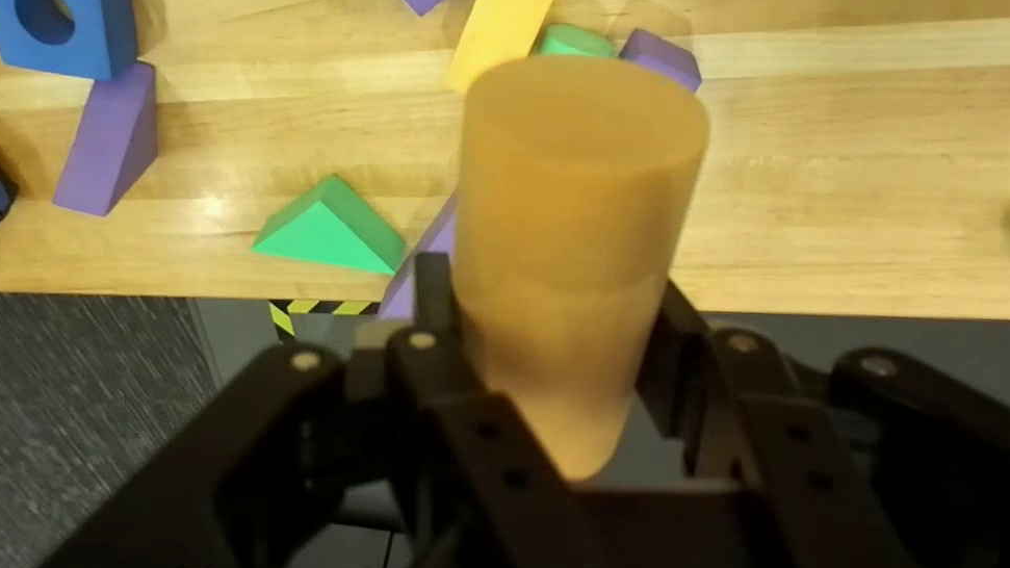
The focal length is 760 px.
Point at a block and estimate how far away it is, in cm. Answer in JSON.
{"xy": [583, 232], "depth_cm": 11.6}
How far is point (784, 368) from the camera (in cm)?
11.9
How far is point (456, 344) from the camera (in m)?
0.12
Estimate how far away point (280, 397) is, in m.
0.11
